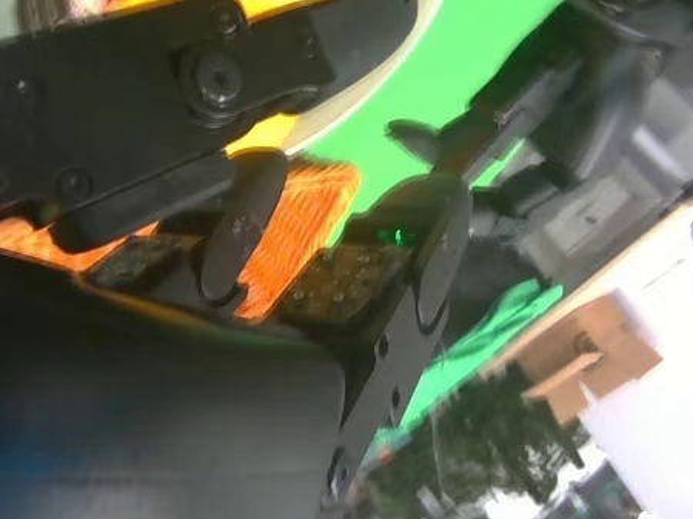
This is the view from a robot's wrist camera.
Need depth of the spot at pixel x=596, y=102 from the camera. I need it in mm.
297 mm

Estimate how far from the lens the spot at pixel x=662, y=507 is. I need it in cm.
236.0 cm

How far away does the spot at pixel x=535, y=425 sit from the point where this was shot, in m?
4.042 m

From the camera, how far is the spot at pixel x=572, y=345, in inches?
84.5 in

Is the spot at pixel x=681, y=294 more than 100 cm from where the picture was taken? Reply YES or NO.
YES

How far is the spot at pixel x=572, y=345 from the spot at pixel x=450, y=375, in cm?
106.2 cm

